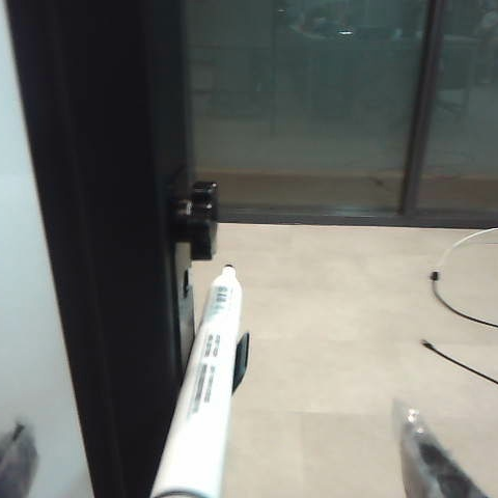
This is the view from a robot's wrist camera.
distance from camera to the pen located at (210, 385)? (Unit: centimeters) No need to be exact.
13 centimetres

Is the black knob located at (196, 218) less than 9 centimetres from the gripper's fingertips? True or false?
true

How much more forward travel do the fingers need to be level with the small black shelf clip located at (241, 359)? (Unit: centimeters) No need to be exact.
5 centimetres

